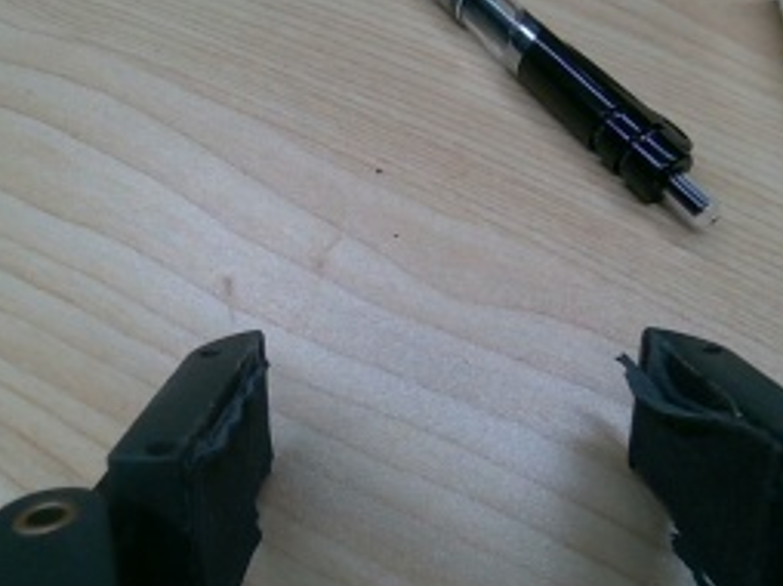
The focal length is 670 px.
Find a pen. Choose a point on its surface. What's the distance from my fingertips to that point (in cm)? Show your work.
Where the fingertips would meet: at (446, 368), depth ≈ 11.2 cm
Pen: at (642, 146), depth ≈ 12.9 cm
Ahead = object depth - fingertip depth = 12.9 - 11.2 = 1.7 cm
Right of the fingertips ≈ 3.9 cm
Down from the fingertips ≈ -4.2 cm
Distance = √(ahead² + right² + down²) = √(1.7² + 3.9² + (-4.2)²) = 6.0 cm
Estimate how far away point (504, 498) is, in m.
0.104
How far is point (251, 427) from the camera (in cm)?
8.1
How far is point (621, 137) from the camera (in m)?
0.131
